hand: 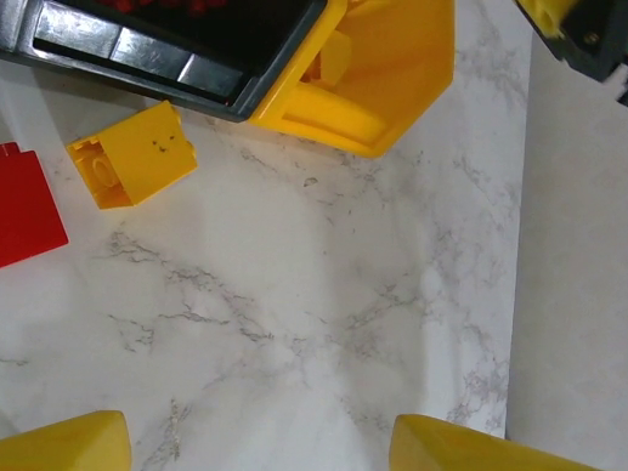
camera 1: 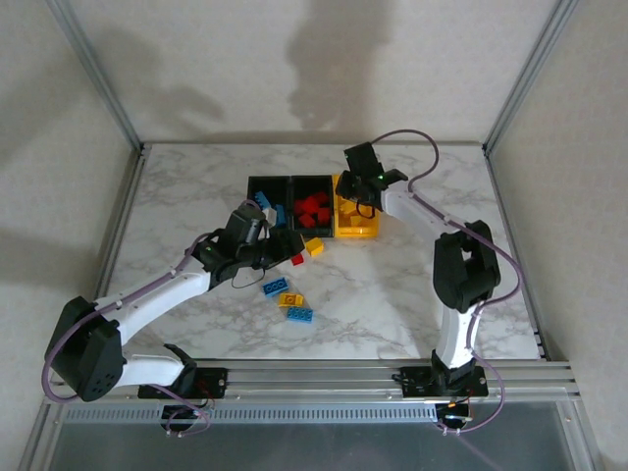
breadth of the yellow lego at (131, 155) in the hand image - 3.2 centimeters.
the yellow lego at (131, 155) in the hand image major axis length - 4.9 centimeters.
